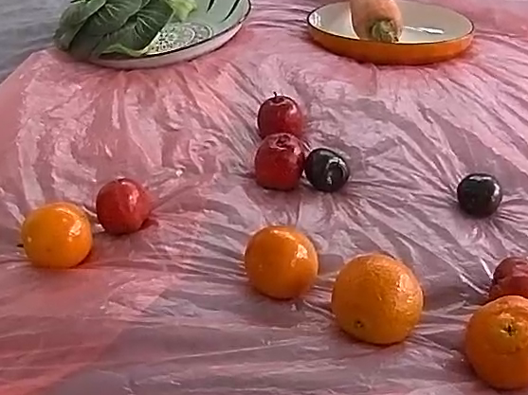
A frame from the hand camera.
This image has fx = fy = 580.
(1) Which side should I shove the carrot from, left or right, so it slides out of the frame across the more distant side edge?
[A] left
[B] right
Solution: [B] right
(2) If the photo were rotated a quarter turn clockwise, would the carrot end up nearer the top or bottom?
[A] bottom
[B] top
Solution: [A] bottom
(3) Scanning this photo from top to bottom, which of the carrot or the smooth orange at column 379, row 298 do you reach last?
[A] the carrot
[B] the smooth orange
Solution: [B] the smooth orange
